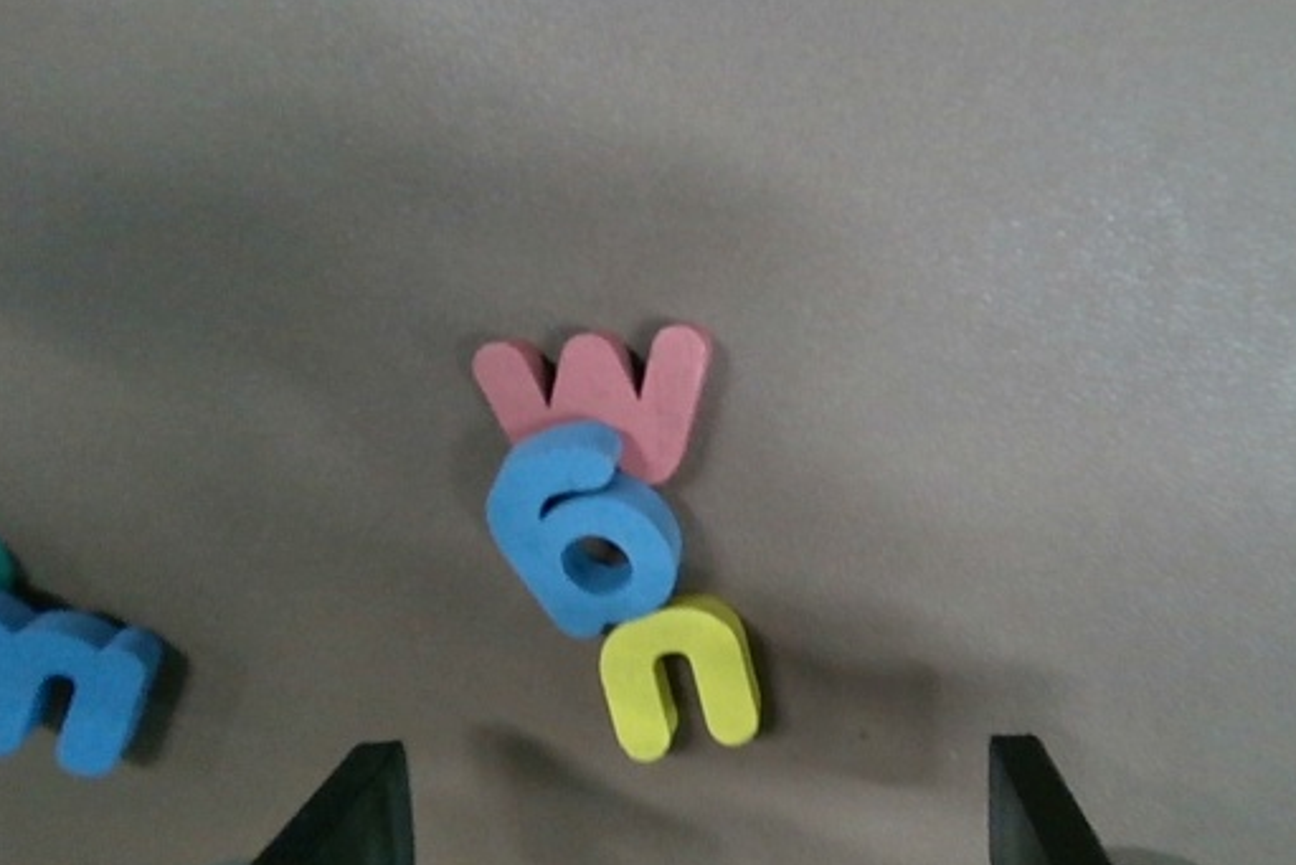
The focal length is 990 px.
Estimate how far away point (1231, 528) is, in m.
0.157
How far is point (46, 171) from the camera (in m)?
0.157
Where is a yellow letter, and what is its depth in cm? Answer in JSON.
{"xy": [696, 630], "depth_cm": 15.5}
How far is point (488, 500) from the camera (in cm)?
14.6
